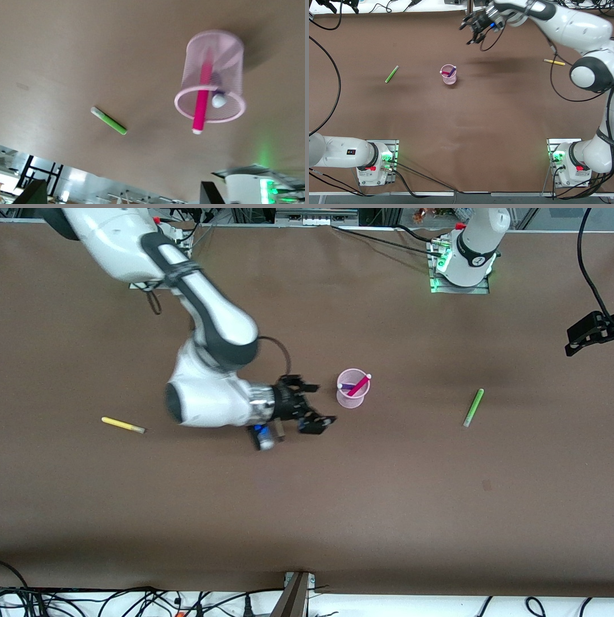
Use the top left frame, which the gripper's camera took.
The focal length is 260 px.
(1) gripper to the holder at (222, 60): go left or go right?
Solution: right
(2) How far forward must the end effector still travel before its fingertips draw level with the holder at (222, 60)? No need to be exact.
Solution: 17 cm
